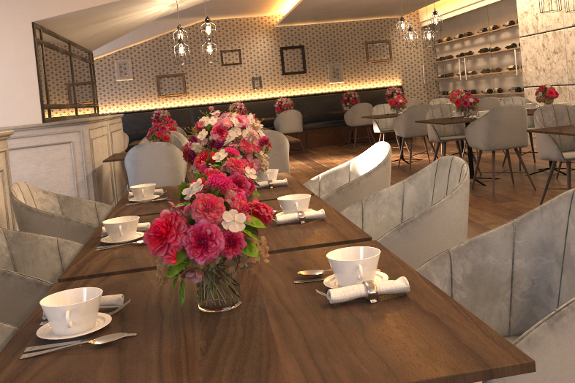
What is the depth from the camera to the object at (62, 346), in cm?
123.0
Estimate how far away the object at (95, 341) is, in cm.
126.6
